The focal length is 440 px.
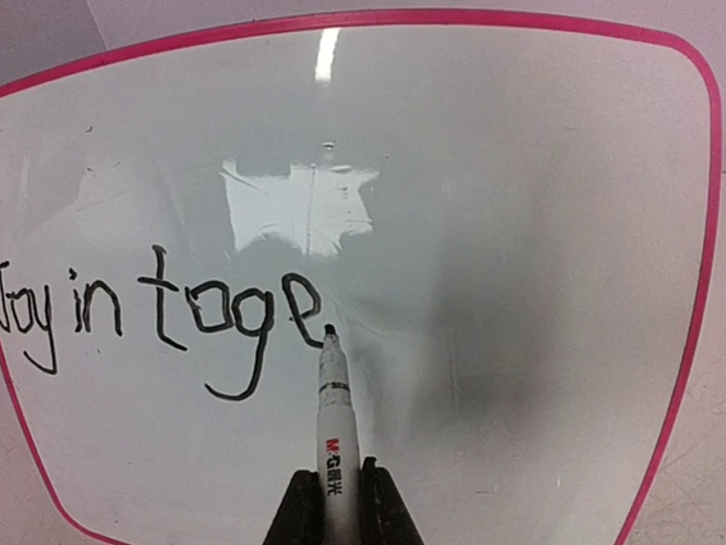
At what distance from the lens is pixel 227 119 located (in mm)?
150

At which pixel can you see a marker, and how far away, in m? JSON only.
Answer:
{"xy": [332, 407], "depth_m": 0.105}

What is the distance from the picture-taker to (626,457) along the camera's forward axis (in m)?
0.171

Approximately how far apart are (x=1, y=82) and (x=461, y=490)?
79.4 cm

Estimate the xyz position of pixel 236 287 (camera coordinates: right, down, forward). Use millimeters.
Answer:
(-50, 6, 169)

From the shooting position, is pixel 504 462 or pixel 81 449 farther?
pixel 81 449

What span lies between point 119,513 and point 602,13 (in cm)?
62.8

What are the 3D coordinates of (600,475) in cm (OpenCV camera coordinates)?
(11.4, 9.5, 17.4)

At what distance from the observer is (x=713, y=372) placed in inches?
10.81

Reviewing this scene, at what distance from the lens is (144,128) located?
0.504 feet

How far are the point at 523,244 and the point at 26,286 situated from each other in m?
0.232

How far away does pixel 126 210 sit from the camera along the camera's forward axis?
6.46 inches

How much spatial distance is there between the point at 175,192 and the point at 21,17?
0.688 meters

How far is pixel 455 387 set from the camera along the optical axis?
0.557 feet

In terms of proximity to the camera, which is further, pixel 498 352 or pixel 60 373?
pixel 60 373

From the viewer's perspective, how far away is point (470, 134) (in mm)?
145

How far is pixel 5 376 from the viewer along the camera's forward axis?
196 millimetres

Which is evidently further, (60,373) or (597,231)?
(60,373)
